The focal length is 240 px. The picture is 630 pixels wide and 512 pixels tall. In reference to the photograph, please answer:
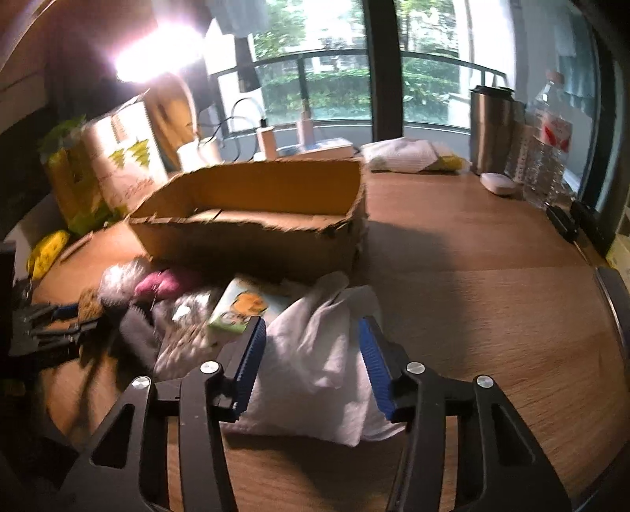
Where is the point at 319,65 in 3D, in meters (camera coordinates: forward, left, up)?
(1.369, -0.059, 1.404)

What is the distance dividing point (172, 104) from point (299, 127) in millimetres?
302

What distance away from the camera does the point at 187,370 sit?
0.446ft

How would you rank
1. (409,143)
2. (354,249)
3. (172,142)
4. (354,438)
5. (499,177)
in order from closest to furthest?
(354,438)
(354,249)
(499,177)
(409,143)
(172,142)

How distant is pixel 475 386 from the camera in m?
0.06

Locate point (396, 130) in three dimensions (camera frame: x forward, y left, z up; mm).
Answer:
(495, -202, 300)

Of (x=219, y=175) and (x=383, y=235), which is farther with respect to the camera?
(x=219, y=175)

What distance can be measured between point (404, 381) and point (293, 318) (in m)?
0.08

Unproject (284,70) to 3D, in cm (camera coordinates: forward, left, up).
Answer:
(141.4, 19.9, 139.6)

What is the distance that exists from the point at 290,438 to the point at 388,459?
61mm

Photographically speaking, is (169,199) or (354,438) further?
(169,199)

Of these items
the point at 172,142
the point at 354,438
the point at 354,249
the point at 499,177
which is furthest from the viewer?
the point at 172,142

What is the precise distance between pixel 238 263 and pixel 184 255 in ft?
0.24

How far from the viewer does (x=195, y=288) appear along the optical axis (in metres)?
0.19

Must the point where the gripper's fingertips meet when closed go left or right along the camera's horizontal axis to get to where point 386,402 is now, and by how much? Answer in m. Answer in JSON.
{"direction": "right", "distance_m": 0.024}

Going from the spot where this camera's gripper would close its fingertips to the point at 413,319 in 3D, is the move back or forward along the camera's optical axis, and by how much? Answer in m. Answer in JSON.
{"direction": "forward", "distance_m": 0.042}

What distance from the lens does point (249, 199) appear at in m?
0.31

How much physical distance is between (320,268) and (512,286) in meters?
0.19

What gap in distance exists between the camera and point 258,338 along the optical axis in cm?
10.3

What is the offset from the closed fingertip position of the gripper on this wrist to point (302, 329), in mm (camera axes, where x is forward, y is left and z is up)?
(3, 6, -4)

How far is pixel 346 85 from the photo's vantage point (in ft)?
4.87

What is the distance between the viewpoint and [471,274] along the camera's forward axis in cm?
19.3

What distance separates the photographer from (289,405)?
10.8 cm

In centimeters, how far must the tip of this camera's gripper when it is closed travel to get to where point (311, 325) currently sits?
0.7

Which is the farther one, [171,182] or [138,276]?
[171,182]

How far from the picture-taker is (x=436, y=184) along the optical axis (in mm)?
327

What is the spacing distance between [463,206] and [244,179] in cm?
29.5
